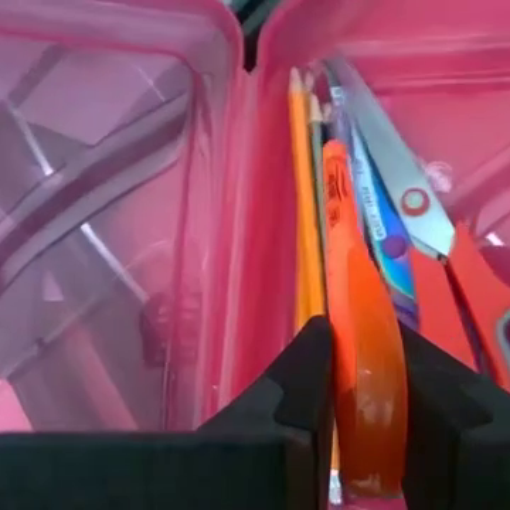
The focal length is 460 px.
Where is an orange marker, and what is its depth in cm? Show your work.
Position in the image: (364, 340)
Opposite edges: (330, 322), (395, 317)
Apparent span = √((395 − 330)² + (322 − 317)²) = 65 px
Physical span ≈ 1.3 cm
Distance from the camera = focal length × physical span / apparent span = 460 × 1.3 / 65 = 9.2 cm
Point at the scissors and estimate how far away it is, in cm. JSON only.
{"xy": [480, 289], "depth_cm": 16.5}
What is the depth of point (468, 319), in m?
0.169
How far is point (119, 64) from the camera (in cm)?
19.9
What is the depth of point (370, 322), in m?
0.090
